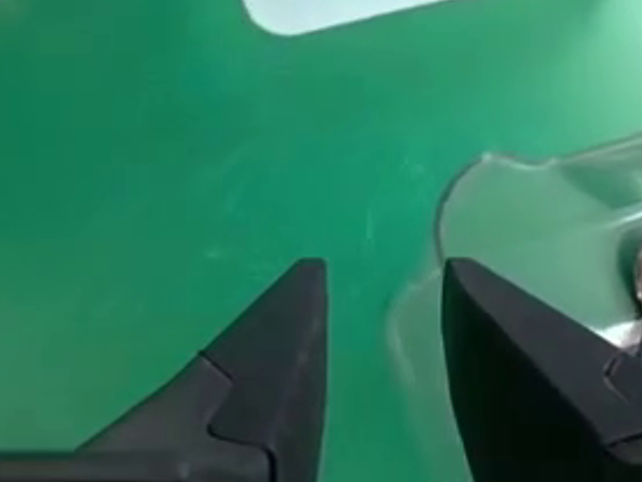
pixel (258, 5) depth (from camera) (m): 0.336
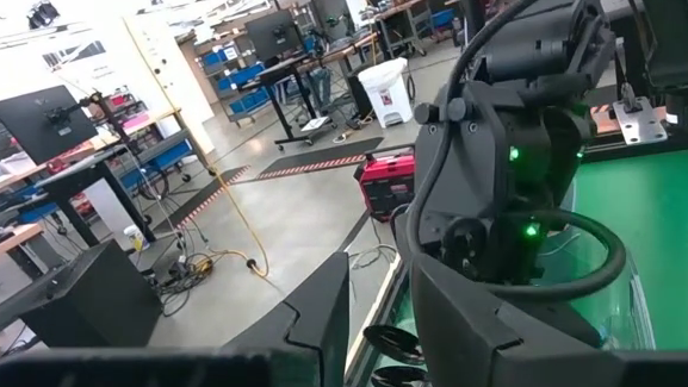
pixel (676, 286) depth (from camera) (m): 0.370
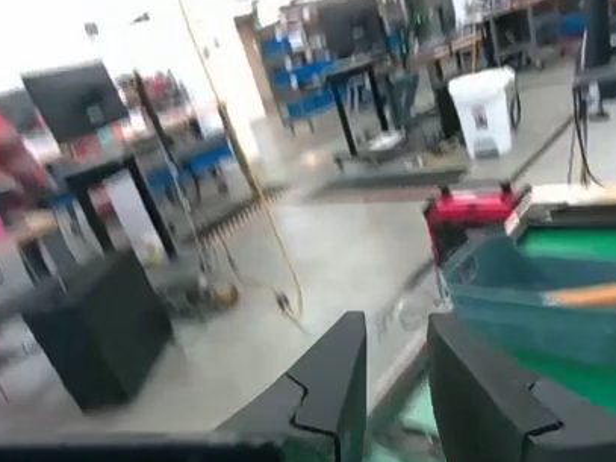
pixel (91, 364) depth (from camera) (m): 2.215
